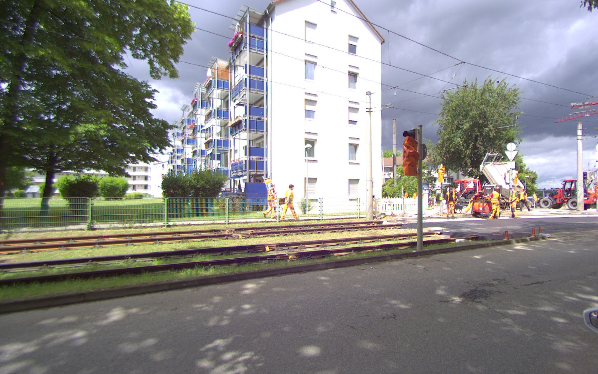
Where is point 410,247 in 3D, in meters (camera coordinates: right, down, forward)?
(3.02, 1.54, 8.43)

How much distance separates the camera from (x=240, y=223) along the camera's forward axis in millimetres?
13380

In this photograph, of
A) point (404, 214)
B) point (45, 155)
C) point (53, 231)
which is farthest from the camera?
point (404, 214)

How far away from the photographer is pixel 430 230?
1206cm

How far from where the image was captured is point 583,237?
10.2 m

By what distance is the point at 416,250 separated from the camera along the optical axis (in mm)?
7138

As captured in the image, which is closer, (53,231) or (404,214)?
(53,231)

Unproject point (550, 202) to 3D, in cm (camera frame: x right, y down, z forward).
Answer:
(2449, 125, 3011)

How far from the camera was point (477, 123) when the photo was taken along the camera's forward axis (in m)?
47.1

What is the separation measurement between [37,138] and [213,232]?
7.35 meters

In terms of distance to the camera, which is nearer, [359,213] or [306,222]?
[306,222]

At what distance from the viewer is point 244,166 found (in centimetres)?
2127

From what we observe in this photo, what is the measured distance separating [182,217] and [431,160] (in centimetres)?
4946

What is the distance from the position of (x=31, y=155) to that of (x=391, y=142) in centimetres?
2720

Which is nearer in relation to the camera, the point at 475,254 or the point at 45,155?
the point at 475,254

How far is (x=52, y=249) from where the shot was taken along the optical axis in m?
7.71

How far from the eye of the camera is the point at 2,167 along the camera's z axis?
1246 cm

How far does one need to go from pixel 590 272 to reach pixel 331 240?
606 centimetres

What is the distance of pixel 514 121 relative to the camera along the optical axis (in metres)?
50.4

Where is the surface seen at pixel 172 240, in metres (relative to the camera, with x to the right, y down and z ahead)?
(-3.89, 1.48, 9.29)

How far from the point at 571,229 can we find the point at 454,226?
173 inches

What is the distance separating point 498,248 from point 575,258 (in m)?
1.52

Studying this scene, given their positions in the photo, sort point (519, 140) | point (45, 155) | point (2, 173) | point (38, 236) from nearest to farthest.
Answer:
point (38, 236)
point (2, 173)
point (45, 155)
point (519, 140)
